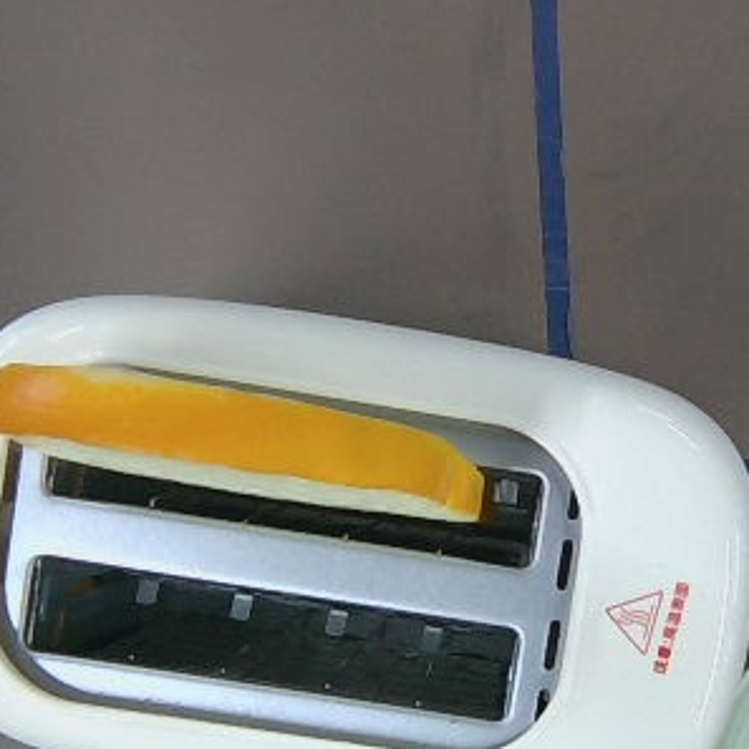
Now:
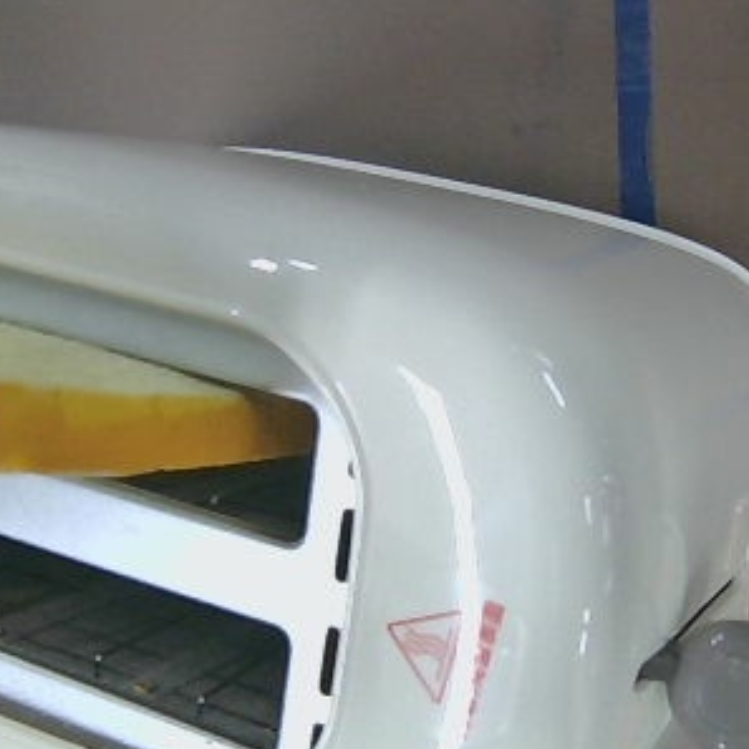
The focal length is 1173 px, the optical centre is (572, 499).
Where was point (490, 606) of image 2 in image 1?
[680, 585]
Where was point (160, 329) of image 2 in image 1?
[427, 431]
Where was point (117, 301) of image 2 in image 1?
[393, 415]
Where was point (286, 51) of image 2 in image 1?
[272, 255]
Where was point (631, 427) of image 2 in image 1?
[737, 476]
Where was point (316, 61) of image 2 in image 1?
[299, 264]
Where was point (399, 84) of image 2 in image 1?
[372, 282]
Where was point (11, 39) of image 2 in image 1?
out of view
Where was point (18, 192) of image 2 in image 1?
[307, 345]
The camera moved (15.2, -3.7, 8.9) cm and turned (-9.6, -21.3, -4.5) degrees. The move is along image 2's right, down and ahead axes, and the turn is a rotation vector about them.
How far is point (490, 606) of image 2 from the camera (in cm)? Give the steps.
Match in image 1: (680, 585)
Lens distortion: small
Corrected for the turn = (680, 585) rotated by (9.6, 21.3, 4.5) degrees = (1159, 412)
Disparity in x = 1159 − 490 = 669 px
Pixels from centre = 1159 − 572 = 587 px
Depth = (focal length × move right − pixels from centre × move ahead) ÷ disparity = (1173 × 15.2 − 587 × 8.9) ÷ 669 = (17829.6 − 5224.3) ÷ 669 = 12605.3 ÷ 669 = 18.8 cm
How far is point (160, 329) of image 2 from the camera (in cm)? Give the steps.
Match in image 1: (427, 431)
Lens distortion: small
Corrected for the turn = (427, 431) rotated by (9.6, 21.3, 4.5) degrees = (887, 230)
Disparity in x = 887 − 160 = 727 px
Pixels from centre = 887 − 572 = 315 px
Depth = (focal length × move right − pixels from centre × move ahead) ÷ disparity = (1173 × 15.2 − 315 × 8.9) ÷ 727 = (17829.6 − 2803.5) ÷ 727 = 15026.1 ÷ 727 = 20.7 cm
